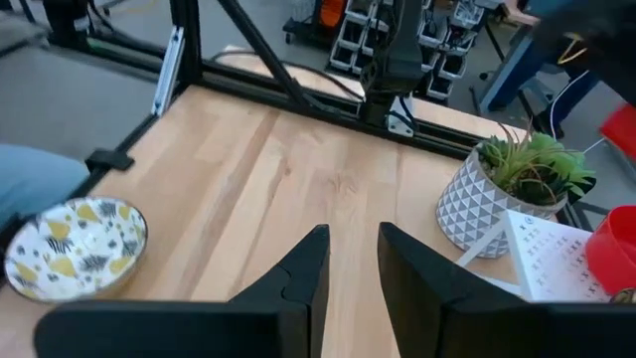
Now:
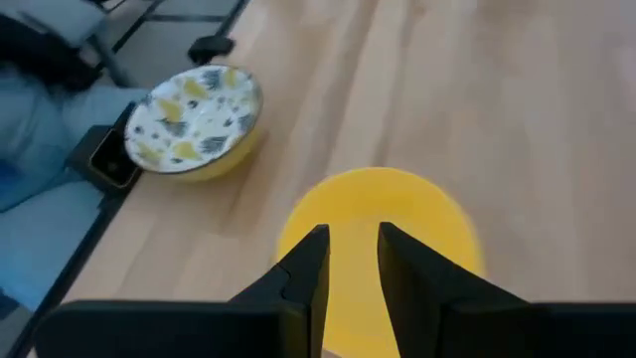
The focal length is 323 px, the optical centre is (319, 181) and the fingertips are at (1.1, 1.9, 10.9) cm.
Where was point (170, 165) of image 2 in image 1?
[45, 283]
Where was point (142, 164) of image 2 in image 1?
[20, 289]
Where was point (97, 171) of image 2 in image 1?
out of view
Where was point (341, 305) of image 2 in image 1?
out of view
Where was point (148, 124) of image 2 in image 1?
[32, 243]
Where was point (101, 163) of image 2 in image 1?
out of view
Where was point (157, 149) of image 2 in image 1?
[35, 266]
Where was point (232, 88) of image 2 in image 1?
[123, 218]
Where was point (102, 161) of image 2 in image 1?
out of view
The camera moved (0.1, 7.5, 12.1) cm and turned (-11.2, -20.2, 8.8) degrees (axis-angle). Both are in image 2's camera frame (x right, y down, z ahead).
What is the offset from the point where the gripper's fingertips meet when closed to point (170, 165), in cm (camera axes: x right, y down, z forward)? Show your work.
In image 1: (45, 283)
Lens distortion: small
Corrected for the turn = (45, 283) rotated by (11.2, 20.2, -8.8) degrees = (217, 229)
Parallax in y = 229 - 165 = 64 px
Pixels from centre = 229 - 181 = 48 px
Depth = (focal length * move down - pixels from centre * move ahead) / parallax = (323 * 7.5 - 48 * 12.1) / 64 = (2422.5 - 580.8) / 64 = 1841.7 / 64 = 28.8 cm
Right of the camera = (x - centre x) * depth / focal length = (170 - 319) * 28.8 / 323 = -13.3 cm
Down from the camera = (y - centre y) * depth / focal length = (165 - 181) * 28.8 / 323 = -1.4 cm
Offset = (right, down, depth) - fingertips = (-13.3, -1.4, 28.8) - (1.1, 1.9, 10.9) = (-14.4, -3.3, 17.9) cm
Between the fingers? no
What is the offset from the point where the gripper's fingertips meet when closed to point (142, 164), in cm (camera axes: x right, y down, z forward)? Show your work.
In image 1: (20, 289)
Lens distortion: small
Corrected for the turn = (20, 289) rotated by (11.2, 20.2, -8.8) degrees = (203, 234)
Parallax in y = 234 - 164 = 70 px
Pixels from centre = 234 - 181 = 53 px
Depth = (focal length * move down - pixels from centre * move ahead) / parallax = (323 * 7.5 - 53 * 12.1) / 70 = (2422.5 - 641.3) / 70 = 1781.2 / 70 = 25.4 cm
Right of the camera = (x - centre x) * depth / focal length = (142 - 319) * 25.4 / 323 = -13.9 cm
Down from the camera = (y - centre y) * depth / focal length = (164 - 181) * 25.4 / 323 = -1.3 cm
Offset = (right, down, depth) - fingertips = (-13.9, -1.3, 25.4) - (1.1, 1.9, 10.9) = (-15.0, -3.2, 14.5) cm
Between the fingers? no
